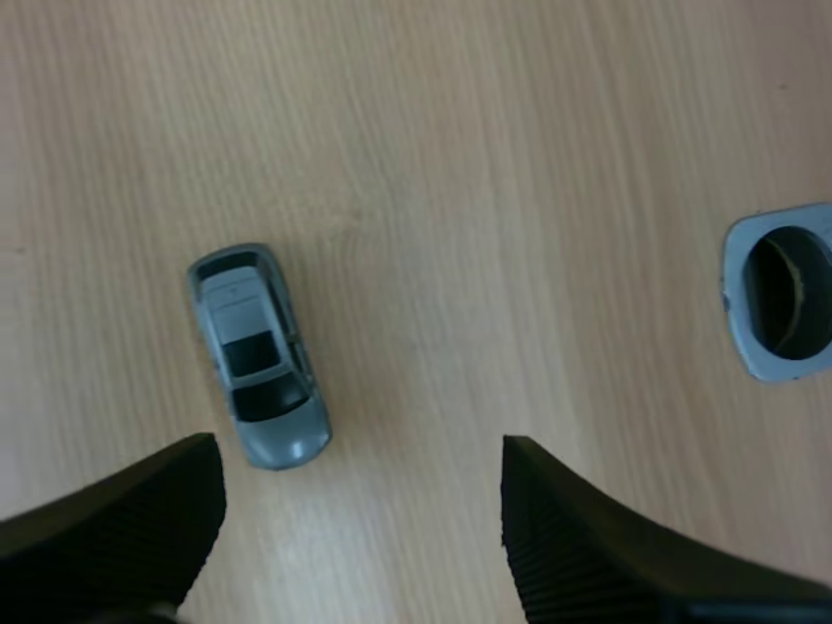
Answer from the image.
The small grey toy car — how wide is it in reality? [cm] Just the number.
2.4
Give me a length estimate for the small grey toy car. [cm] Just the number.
6.7
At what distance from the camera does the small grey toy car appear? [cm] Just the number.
13.9
